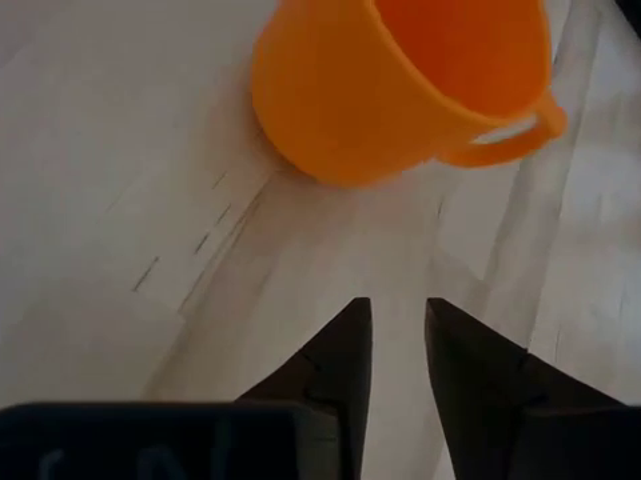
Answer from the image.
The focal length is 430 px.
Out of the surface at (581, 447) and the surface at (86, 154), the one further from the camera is the surface at (86, 154).
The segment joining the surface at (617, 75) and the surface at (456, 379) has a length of forty-three centimetres.
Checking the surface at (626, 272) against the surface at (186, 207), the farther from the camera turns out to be the surface at (626, 272).
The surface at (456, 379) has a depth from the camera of eight centimetres.
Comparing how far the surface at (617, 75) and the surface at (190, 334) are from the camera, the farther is the surface at (617, 75).
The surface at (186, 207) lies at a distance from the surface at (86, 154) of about four centimetres.
